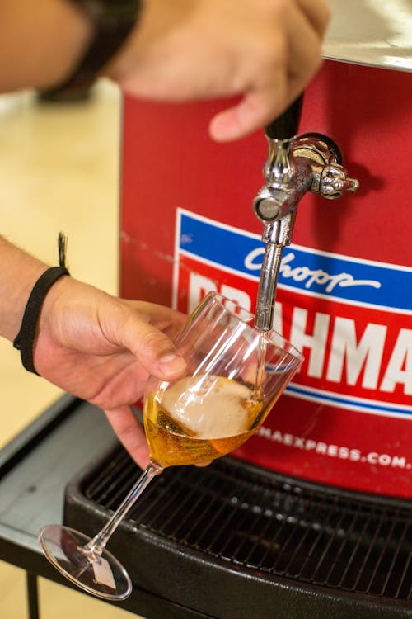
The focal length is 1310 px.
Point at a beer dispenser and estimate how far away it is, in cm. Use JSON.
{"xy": [287, 192], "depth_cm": 71.6}
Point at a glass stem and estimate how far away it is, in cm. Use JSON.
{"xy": [122, 510], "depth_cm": 79.9}
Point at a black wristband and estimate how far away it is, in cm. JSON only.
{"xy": [34, 314], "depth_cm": 83.7}
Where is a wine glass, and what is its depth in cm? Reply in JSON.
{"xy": [187, 423], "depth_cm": 73.8}
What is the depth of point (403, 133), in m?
0.75
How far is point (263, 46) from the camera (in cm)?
62.4
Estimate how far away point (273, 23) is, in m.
0.63
